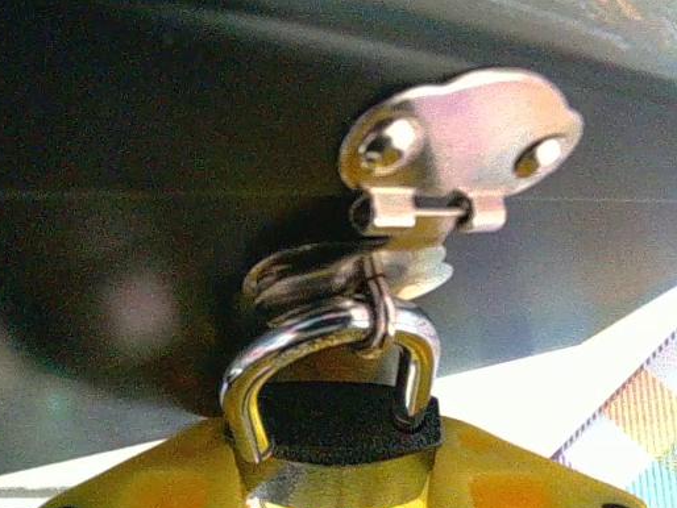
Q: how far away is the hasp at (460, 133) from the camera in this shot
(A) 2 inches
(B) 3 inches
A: A
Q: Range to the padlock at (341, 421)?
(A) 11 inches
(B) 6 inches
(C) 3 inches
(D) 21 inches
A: C
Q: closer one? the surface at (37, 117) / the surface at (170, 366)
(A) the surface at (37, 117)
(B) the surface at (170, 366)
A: A
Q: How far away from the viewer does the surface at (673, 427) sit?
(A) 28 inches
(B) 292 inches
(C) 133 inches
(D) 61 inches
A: A
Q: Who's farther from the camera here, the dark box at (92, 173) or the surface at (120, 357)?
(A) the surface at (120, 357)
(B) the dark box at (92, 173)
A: A
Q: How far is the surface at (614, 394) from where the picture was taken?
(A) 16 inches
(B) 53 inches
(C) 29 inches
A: C
